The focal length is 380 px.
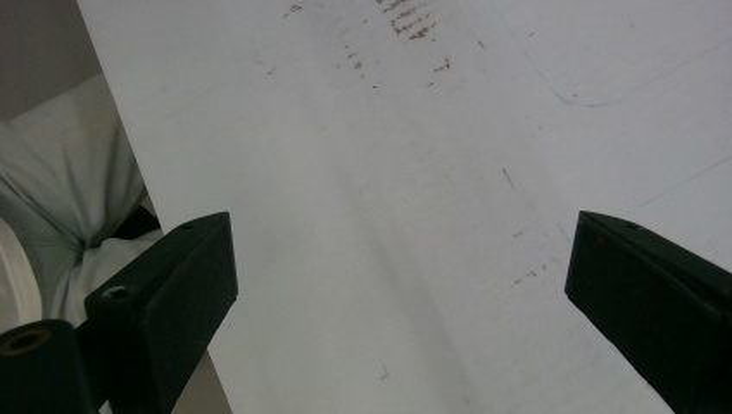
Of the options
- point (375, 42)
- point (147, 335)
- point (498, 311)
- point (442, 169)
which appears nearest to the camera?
point (147, 335)

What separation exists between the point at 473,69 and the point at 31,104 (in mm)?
1286

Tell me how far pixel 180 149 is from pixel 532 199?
261 millimetres

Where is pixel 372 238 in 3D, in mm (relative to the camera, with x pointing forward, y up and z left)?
(261, -22, -5)

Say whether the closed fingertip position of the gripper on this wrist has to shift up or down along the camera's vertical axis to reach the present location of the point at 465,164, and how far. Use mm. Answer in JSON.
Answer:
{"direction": "up", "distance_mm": 39}

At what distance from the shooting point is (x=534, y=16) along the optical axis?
288 mm

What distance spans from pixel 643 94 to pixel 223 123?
0.311 meters

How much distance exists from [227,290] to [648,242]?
9.4 centimetres

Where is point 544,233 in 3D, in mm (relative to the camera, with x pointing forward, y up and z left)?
(254, -18, -122)

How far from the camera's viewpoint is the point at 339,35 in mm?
295

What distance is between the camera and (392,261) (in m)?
0.257

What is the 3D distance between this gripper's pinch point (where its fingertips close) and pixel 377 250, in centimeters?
14.8

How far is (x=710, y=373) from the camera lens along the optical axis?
2.40 inches

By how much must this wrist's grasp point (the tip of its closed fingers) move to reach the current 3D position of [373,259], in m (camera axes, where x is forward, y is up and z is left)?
(0.145, -0.027, 0.003)

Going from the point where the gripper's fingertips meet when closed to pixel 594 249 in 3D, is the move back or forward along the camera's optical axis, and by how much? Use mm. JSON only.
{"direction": "back", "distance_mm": 26}

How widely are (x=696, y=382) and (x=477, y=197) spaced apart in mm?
204

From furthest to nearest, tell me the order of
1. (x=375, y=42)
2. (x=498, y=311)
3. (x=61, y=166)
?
(x=61, y=166)
(x=375, y=42)
(x=498, y=311)

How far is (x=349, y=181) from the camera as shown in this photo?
270mm

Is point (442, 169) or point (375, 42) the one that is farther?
point (375, 42)

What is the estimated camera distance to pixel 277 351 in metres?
0.250

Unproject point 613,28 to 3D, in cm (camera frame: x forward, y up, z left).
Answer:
(28.1, 13.6, -18.9)

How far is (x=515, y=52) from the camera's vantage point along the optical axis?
0.282 meters

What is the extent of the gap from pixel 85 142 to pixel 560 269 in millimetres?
506

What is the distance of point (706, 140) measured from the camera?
259 mm

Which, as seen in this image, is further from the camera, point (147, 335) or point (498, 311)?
point (498, 311)

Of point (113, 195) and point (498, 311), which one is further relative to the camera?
point (113, 195)

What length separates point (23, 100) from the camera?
3.444ft
